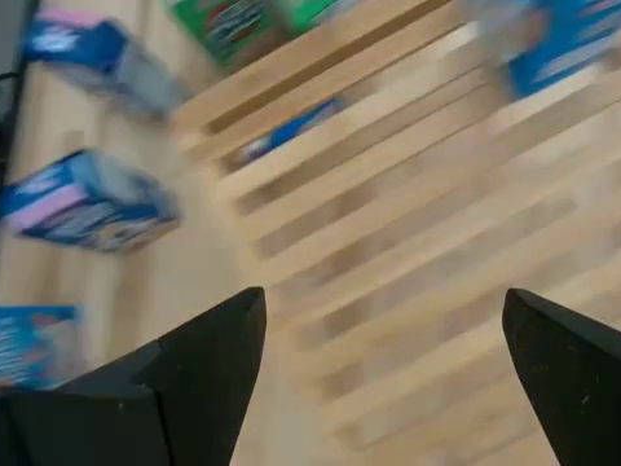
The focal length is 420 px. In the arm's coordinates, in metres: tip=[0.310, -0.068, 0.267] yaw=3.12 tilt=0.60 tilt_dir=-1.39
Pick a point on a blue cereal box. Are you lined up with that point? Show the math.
Blue cereal box: pixel (88, 205)
Where the gripper would land if lowered vertically: (394, 317)
Gap right in the picture ≈ -0.227 m
Gap up in the picture ≈ 0.084 m
Picture right, in the arm's axes = (cos(yaw), sin(yaw)) = (cos(3.12), sin(3.12)) = (-1.000, 0.022)
Picture up, in the arm's axes = (-sin(yaw), cos(yaw)) = (-0.022, -1.000)
Move = gap right × picture right + gap up × picture up = -0.227 × (-1.000, 0.022) + 0.084 × (-0.022, -1.000) = (0.225, -0.089) m
New position = tip + move = (0.310, -0.068) + (0.225, -0.089) = (0.535, -0.157) m
Distance to move = √(0.225² + (-0.089)²) = 0.242 m
Lined up (within 0.02 m)? 0.242 ≥ 0.02, so no
